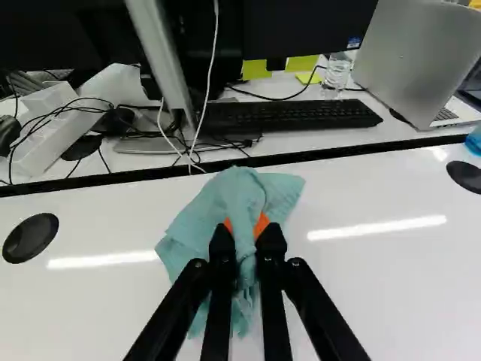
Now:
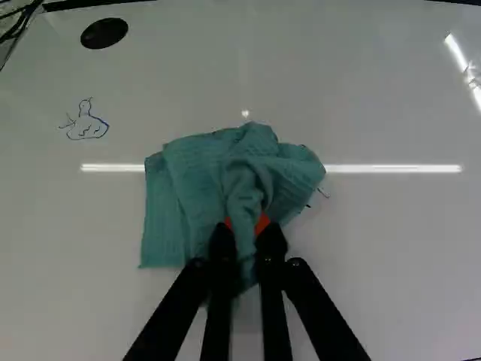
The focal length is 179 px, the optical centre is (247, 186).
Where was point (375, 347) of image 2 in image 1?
out of view
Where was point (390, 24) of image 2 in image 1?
[337, 196]
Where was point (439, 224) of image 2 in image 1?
out of view
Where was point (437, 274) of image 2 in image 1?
out of view
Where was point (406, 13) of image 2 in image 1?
[351, 176]
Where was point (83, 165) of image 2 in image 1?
out of view
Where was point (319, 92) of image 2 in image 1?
hidden
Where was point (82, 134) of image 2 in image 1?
out of view
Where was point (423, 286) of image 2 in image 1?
out of view
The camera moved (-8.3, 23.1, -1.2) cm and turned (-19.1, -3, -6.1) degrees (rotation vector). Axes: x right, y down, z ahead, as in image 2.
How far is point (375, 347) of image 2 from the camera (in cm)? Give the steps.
In image 1: out of view, so can't triangulate
Depth by eye ≈ 16.7 cm
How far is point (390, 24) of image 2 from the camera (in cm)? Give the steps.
In image 1: (337, 196)
Lens distortion: too large to triangulate
Depth by eye ≈ 32.1 cm
